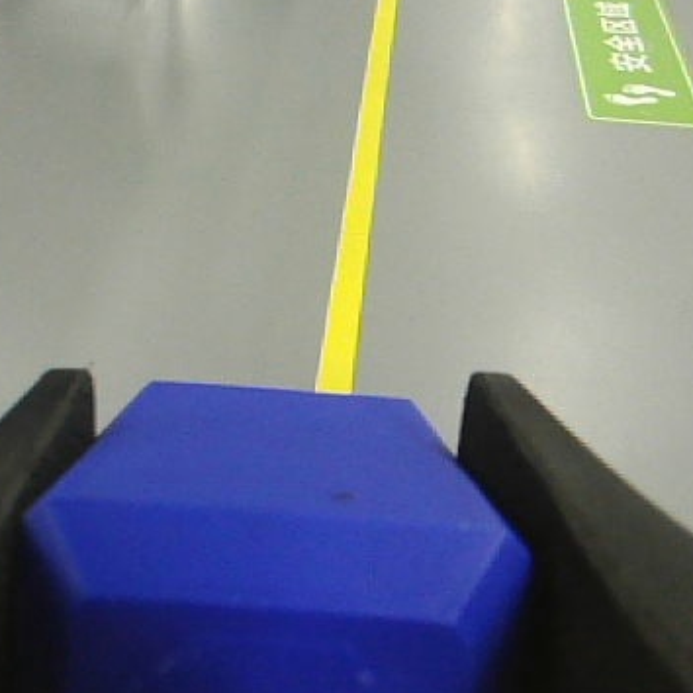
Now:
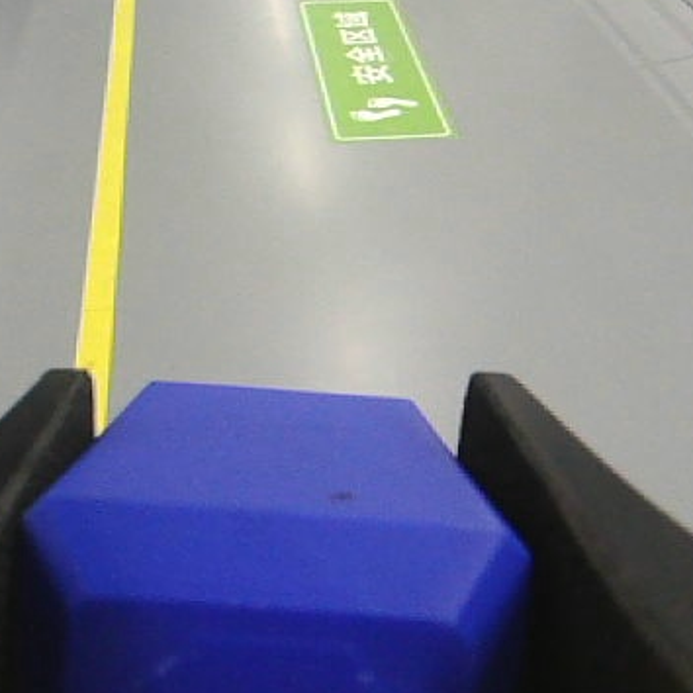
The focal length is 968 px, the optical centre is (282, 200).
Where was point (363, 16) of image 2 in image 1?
[625, 8]
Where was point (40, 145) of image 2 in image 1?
[308, 92]
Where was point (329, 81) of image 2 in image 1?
[586, 64]
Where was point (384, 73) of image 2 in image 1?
[643, 62]
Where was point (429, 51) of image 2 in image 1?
[691, 48]
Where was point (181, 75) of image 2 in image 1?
[440, 45]
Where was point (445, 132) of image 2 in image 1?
out of view
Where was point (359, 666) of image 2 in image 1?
on the gripper
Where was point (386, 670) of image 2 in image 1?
on the gripper
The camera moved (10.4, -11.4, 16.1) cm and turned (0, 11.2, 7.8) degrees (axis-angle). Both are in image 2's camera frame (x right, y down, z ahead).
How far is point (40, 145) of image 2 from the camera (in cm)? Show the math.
Match in image 1: (308, 92)
Lens distortion: small
Without the rotation = (308, 92) rotated by (0, -11.2, -7.8) degrees = (103, 101)
Disparity in x = 103 - 40 = 63 px
Pixels from centre = 103 - 282 = -179 px
Depth = (focal length · move right - pixels from centre · move ahead) / disparity = (968 · 10.4 - (-179) · 16.1) / 63 = (10067.2 - (-2881.9)) / 63 = 12949.1 / 63 = 205.5 cm
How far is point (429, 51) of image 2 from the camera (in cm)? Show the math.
Match in image 1: (691, 48)
Lens distortion: small
Without the rotation = (691, 48) rotated by (0, -11.2, -7.8) degrees = (461, 18)
Disparity in y = 18 - 51 = -33 px
Pixels from centre = 18 - 200 = -182 px
Depth = (focal length · move down - pixels from centre · move ahead) / disparity = (968 · (-11.4) - (-182) · 16.1) / (-33) = (-11035.2 - (-2930.2)) / (-33) = -8105 / (-33) = 245.6 cm
